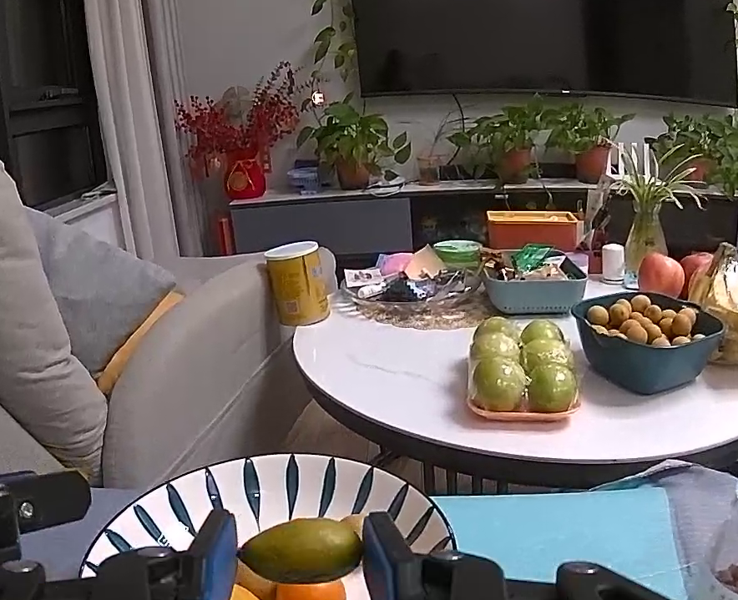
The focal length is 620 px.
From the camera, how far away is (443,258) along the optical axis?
1.168 meters

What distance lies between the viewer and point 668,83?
7.462 feet

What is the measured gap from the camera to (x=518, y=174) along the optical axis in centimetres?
231.2

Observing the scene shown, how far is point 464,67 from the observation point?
2329 mm

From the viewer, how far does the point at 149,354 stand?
2.356 feet

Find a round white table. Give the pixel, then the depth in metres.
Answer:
(401, 374), 0.786 metres

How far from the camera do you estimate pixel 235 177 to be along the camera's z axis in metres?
2.393

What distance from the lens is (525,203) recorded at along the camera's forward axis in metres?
2.286

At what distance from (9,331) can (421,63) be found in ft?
7.014

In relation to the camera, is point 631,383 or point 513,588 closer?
point 513,588

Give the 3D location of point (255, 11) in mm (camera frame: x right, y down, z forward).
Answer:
(-428, -1184, 2300)

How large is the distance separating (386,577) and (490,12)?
2504 millimetres

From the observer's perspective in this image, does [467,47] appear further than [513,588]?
Yes

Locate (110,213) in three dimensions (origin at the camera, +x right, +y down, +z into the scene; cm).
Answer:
(-93.5, -33.7, 212.7)

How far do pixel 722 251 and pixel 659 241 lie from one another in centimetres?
28.3

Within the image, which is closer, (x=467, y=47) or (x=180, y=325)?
(x=180, y=325)

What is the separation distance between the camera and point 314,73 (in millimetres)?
2371

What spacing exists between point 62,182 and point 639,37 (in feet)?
7.591

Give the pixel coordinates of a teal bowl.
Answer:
[648, 361]

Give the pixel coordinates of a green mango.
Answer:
(303,549)
